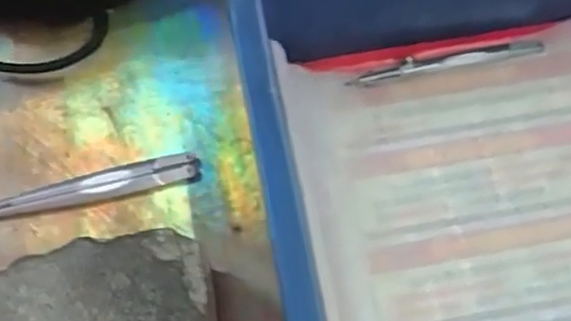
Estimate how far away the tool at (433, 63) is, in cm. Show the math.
Edges: (346, 83), (543, 44)
Actual span parallel to the image plane ≈ 10.7 cm
Span in the image = √((543 - 346)² + (83 - 44)²) = 201 px
Focal length ≈ 640 px
Distance from the camera = focal length · actual span / span in the image = 640 · 10.7 / 201 = 34.1 cm
